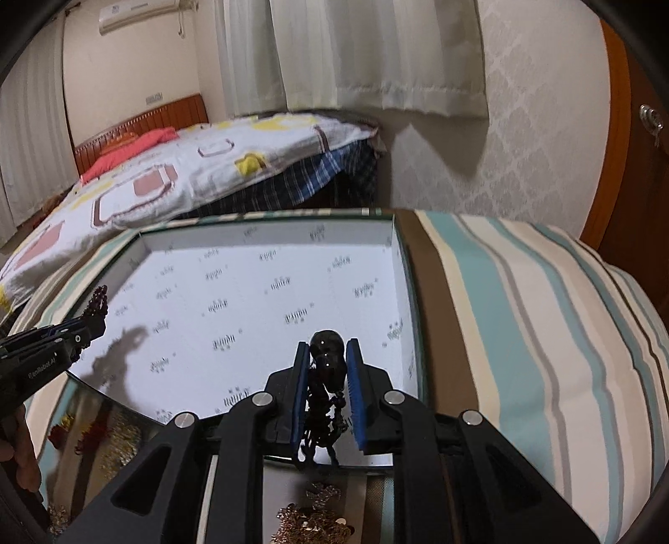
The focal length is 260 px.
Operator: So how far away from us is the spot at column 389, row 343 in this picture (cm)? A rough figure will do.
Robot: 17 centimeters or so.
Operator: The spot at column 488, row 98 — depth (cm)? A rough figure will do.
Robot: Around 42 centimeters.
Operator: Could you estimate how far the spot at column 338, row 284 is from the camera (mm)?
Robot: The spot at column 338, row 284 sits about 216 millimeters away.
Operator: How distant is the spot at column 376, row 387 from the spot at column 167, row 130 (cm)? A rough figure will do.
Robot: About 231 centimeters.
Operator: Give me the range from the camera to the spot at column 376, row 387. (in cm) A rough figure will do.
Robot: 8 centimeters.
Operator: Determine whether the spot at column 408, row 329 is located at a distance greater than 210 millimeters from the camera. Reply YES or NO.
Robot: NO.
